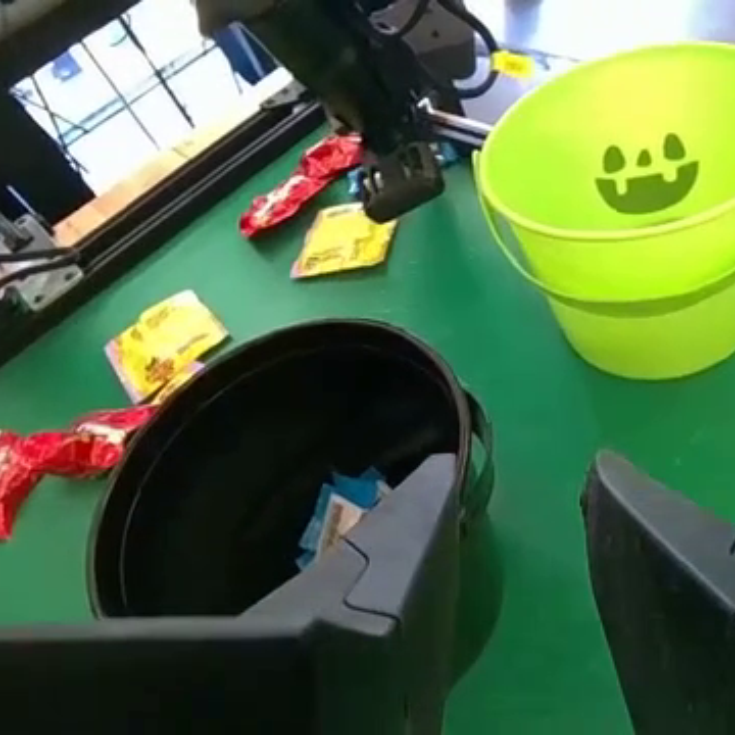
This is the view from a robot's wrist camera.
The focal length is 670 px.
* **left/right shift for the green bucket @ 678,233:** right: 7.0cm
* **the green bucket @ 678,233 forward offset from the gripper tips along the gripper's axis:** 16.0cm
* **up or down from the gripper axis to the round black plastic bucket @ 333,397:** down
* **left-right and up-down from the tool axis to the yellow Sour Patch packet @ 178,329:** left: 22.6cm; down: 9.1cm
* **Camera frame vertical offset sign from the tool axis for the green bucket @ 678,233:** up
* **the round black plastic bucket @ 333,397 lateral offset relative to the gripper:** left: 7.2cm
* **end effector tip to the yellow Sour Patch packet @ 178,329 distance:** 44.9cm
